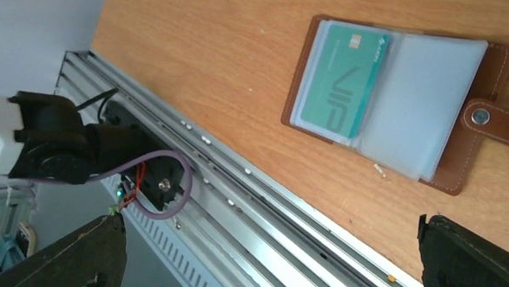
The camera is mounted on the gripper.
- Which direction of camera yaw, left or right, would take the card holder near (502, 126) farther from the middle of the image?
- Left.
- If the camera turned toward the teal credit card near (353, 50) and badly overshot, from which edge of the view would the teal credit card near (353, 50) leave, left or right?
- Left.
